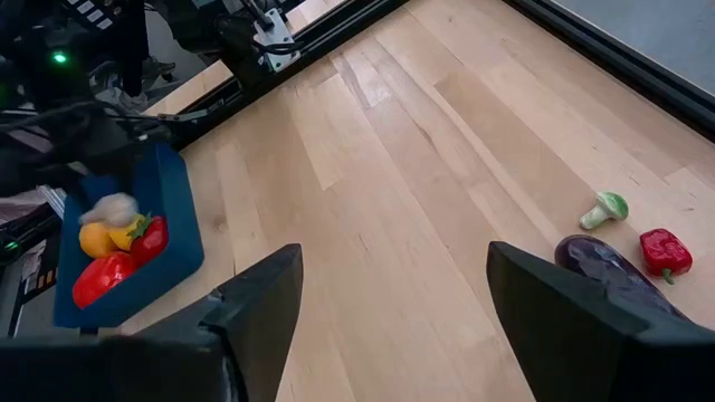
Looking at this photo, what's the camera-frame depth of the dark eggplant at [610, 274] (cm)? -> 26
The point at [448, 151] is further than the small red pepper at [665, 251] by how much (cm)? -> 15
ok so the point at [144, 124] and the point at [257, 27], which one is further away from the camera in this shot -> point at [257, 27]
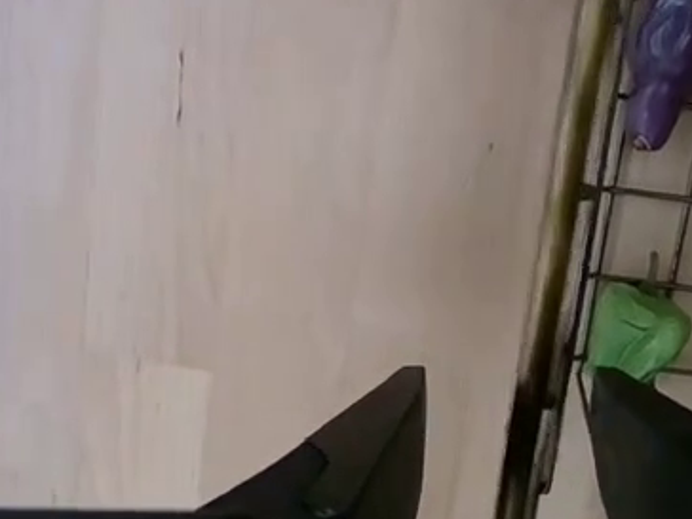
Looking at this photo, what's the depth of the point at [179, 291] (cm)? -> 22
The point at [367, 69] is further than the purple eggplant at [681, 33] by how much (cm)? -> 4
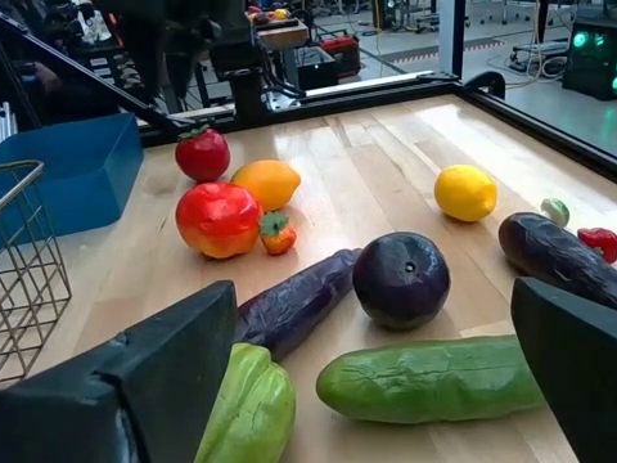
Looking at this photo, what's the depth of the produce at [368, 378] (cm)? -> 22
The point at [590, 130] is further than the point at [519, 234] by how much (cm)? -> 144
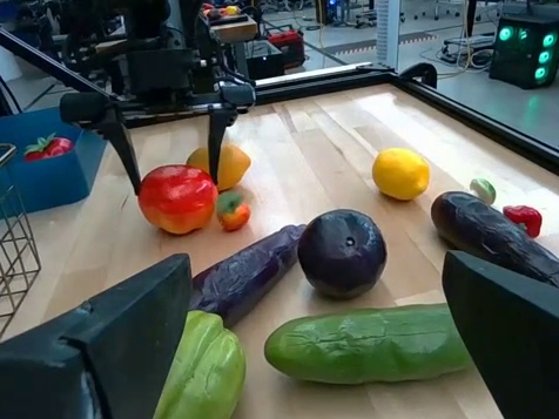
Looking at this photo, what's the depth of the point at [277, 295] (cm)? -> 31
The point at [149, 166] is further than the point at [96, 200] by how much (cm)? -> 7
